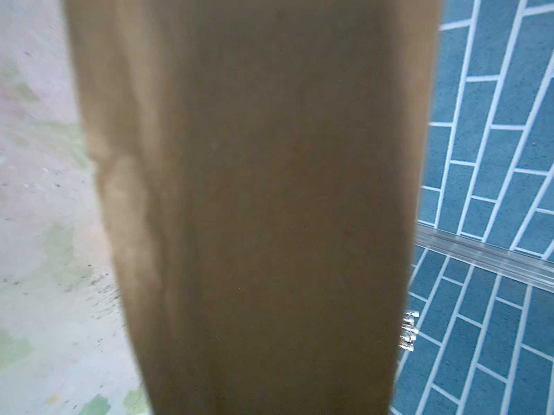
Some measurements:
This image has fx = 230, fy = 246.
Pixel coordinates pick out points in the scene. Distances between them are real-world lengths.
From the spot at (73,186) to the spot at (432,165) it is 507 mm.
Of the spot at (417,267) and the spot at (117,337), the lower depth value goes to the spot at (117,337).
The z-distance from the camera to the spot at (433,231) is 511 mm.
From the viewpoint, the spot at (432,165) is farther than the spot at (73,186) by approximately 274 mm.
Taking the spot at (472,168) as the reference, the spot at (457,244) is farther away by 82 mm.
